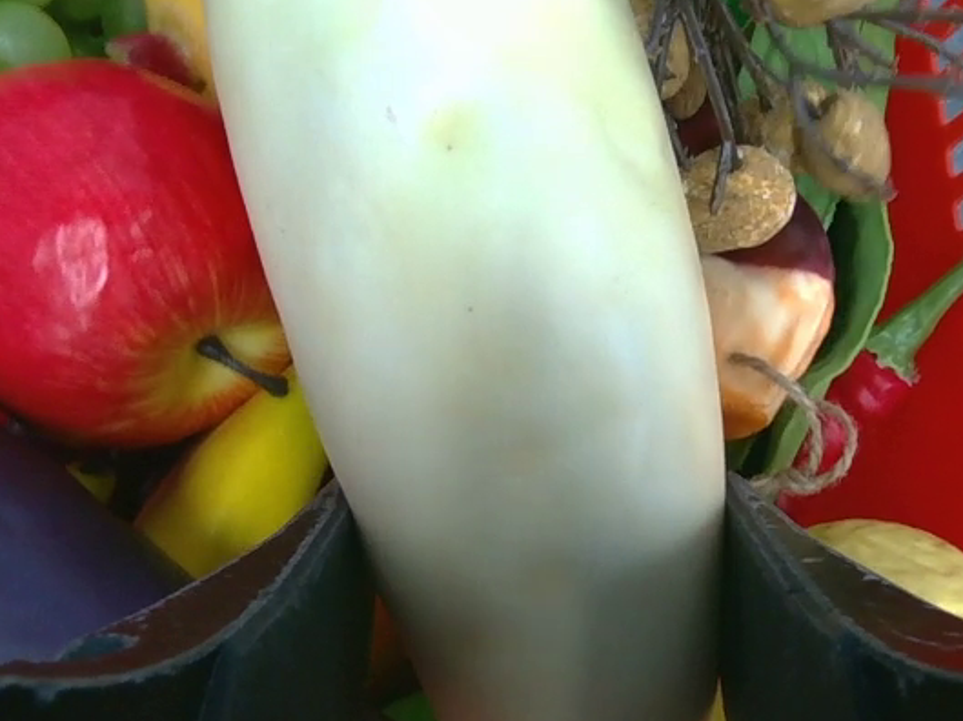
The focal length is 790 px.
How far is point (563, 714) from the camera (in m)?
0.110
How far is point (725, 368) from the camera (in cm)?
15.9
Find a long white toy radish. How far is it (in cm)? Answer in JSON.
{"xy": [435, 90], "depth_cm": 8.7}
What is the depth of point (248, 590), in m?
0.085
